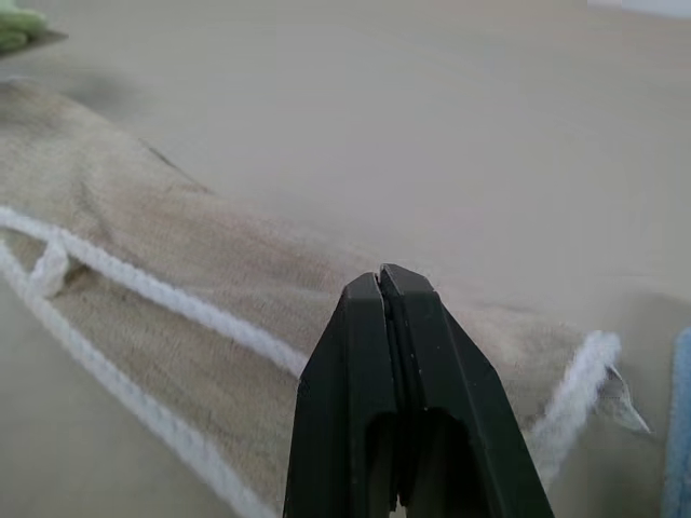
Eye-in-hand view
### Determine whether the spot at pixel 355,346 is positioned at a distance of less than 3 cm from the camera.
No

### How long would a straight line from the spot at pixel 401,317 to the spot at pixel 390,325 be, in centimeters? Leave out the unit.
0.3

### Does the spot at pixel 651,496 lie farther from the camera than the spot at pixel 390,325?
Yes

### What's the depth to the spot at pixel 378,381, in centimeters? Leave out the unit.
6.2

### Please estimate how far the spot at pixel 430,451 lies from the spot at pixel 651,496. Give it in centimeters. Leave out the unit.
13.0

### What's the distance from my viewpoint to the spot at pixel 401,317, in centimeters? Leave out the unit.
7.2

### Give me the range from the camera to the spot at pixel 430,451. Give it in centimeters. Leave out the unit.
6.0

